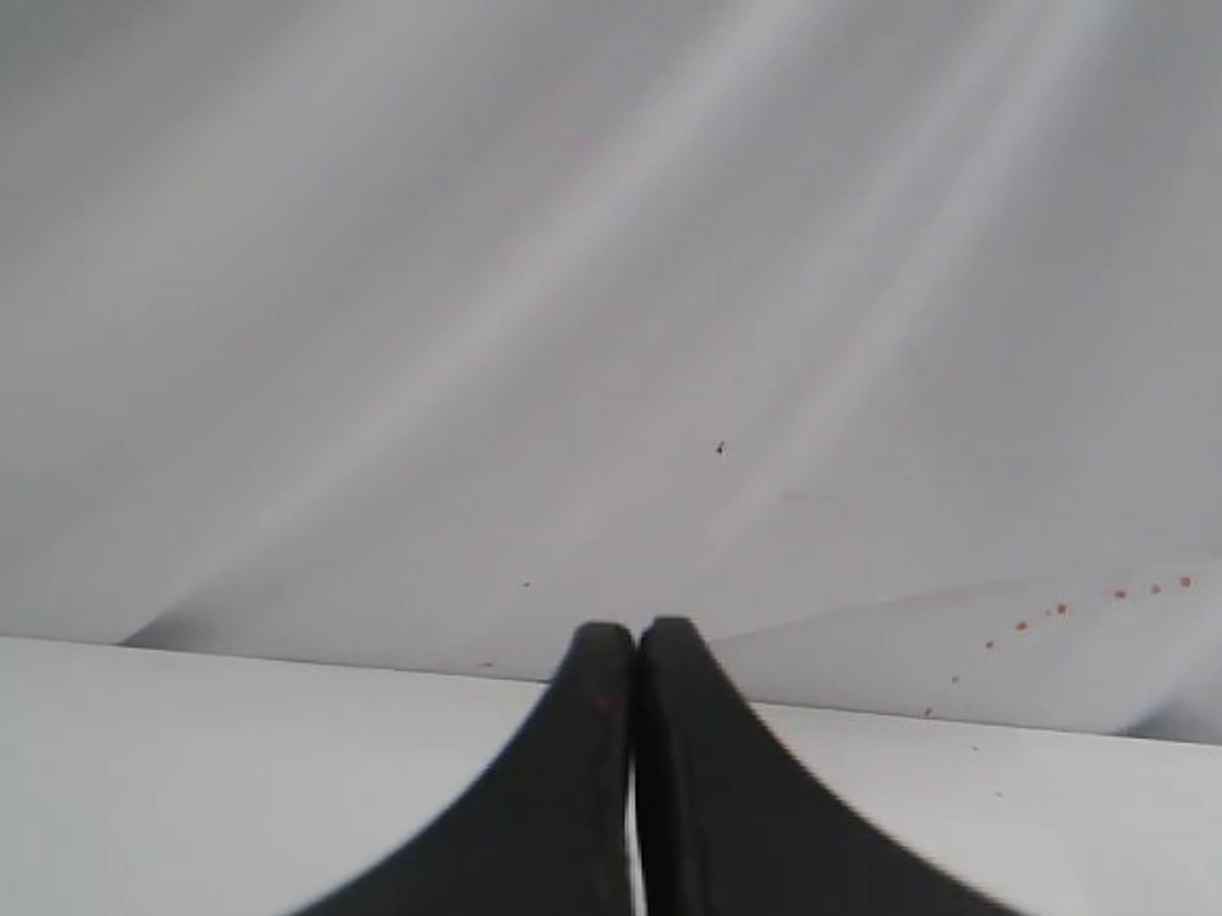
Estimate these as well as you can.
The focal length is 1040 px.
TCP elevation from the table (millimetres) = 313
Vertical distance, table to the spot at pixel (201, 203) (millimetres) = 314
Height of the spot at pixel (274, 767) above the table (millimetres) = 0
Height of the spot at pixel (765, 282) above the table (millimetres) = 313
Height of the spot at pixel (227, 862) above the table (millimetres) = 0
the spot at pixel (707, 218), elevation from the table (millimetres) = 346
